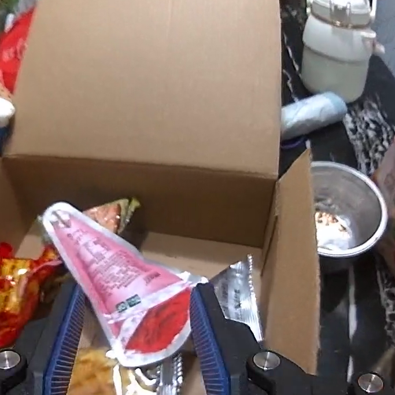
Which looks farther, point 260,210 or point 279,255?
point 260,210

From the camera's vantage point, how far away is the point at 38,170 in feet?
0.939

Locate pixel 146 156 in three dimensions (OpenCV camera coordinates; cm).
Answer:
(-3.8, -3.0, 26.5)

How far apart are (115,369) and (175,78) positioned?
0.211 metres

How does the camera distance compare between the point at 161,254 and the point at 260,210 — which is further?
the point at 161,254

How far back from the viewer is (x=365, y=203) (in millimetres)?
296

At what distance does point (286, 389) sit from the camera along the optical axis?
71mm

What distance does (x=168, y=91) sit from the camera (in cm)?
26.5

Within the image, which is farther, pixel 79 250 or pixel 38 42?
pixel 38 42

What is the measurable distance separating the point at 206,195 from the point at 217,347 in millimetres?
192

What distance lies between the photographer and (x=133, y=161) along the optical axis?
0.874 feet

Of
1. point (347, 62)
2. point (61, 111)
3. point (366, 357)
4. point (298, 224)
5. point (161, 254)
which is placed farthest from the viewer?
point (347, 62)

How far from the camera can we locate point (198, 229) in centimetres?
30.8

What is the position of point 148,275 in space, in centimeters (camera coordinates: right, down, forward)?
(-3.2, 5.2, 22.9)

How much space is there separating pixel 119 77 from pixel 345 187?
0.724 ft

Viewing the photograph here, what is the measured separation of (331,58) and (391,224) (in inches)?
9.96

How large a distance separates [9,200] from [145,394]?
0.218 m

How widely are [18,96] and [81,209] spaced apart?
12.0cm

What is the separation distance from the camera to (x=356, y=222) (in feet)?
1.009

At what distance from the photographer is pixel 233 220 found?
0.291m

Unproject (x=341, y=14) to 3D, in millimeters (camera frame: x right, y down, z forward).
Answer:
(189, -223, 377)

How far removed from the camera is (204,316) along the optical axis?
0.103m

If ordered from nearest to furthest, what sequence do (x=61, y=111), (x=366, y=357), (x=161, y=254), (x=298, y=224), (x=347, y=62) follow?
1. (x=298, y=224)
2. (x=366, y=357)
3. (x=61, y=111)
4. (x=161, y=254)
5. (x=347, y=62)
